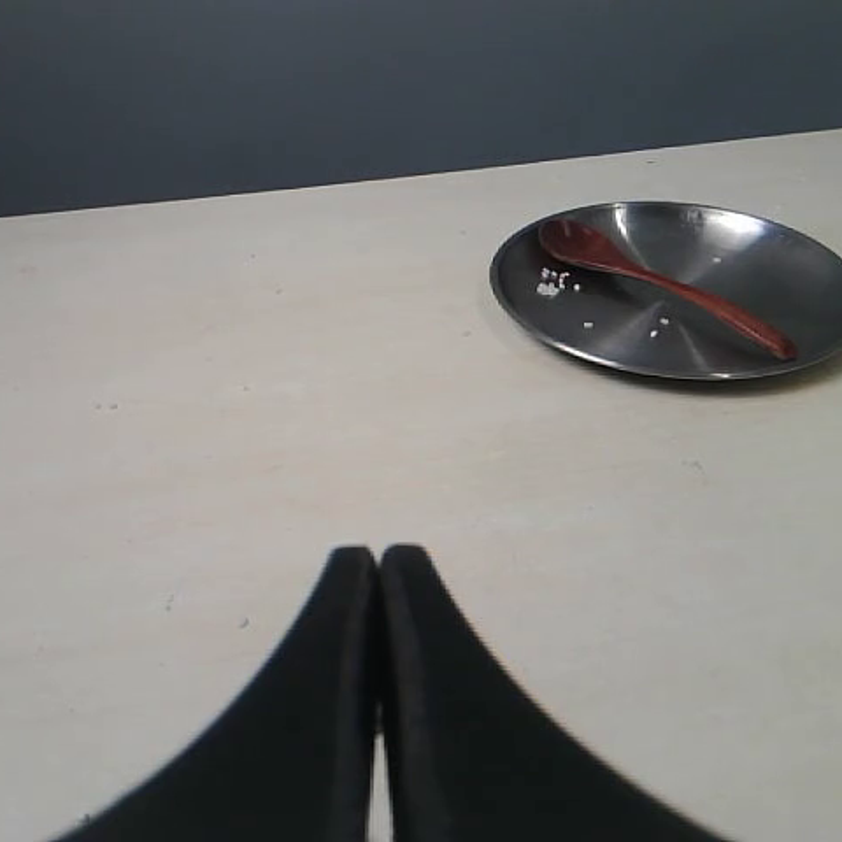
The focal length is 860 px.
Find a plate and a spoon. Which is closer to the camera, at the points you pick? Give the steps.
Plate: at (609, 320), depth: about 47.3 cm
Spoon: at (574, 244), depth: about 52.5 cm
Compare the depths: 47.3 < 52.5
Closer to the camera: plate
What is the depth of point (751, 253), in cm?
51.3
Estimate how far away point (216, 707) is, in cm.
29.3
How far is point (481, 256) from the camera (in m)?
0.550
